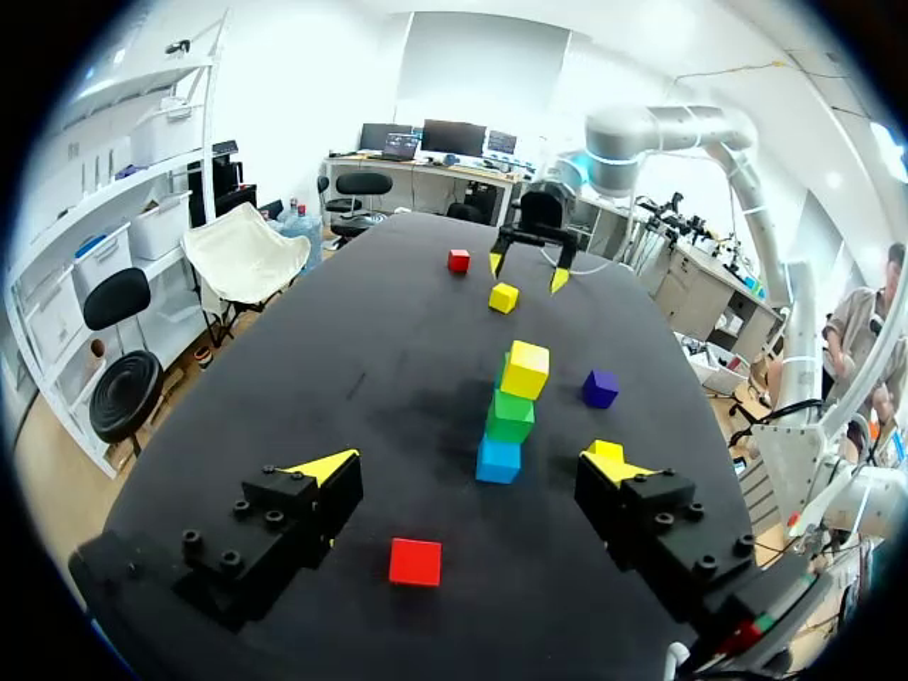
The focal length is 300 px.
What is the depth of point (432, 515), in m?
0.203
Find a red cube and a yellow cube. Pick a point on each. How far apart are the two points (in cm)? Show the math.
Red cube: pixel (414, 559), depth ≈ 14.9 cm
Yellow cube: pixel (525, 376), depth ≈ 21.9 cm
Gap in the image plane ≈ 13.3 cm
Depth gap = 21.9 - 14.9 = 7.0 cm
Straight-line distance = √(gap in the image plane² + depth gap²) = √(13.3² + 7.0²) = 15.0 cm
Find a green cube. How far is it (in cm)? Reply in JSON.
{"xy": [508, 424], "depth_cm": 21.8}
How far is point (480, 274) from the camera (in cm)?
52.9
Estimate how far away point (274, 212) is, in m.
1.806
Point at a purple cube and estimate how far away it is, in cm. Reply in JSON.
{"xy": [600, 386], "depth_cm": 30.5}
